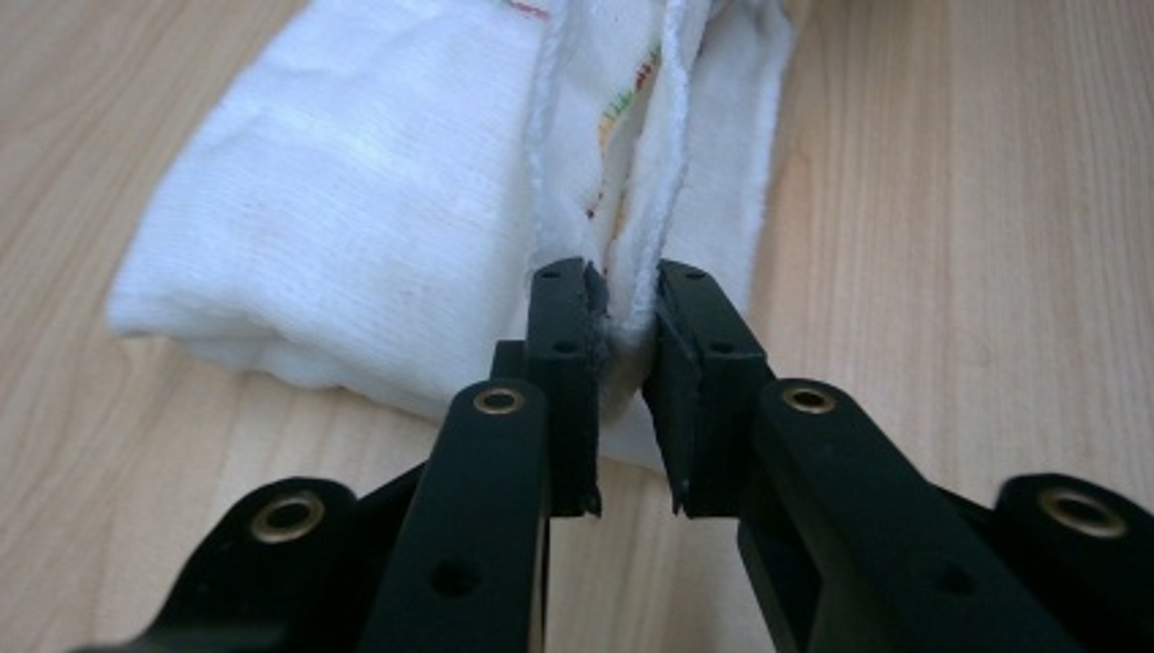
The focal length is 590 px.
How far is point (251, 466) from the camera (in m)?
0.132
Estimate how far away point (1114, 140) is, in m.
0.153
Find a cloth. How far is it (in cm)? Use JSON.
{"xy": [447, 142], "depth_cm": 12.5}
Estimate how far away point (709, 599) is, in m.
0.115
